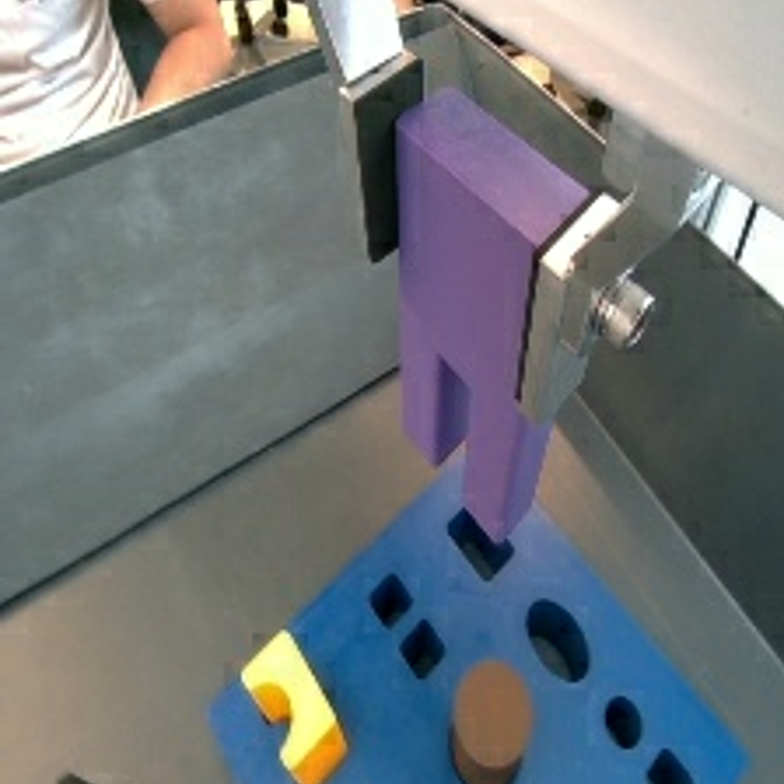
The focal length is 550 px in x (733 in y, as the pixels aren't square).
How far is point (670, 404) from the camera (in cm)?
42.4
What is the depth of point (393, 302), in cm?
50.7
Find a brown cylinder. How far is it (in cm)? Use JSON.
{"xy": [491, 705], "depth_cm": 28.0}
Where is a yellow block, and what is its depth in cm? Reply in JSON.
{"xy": [278, 677], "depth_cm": 28.7}
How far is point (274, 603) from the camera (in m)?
0.41
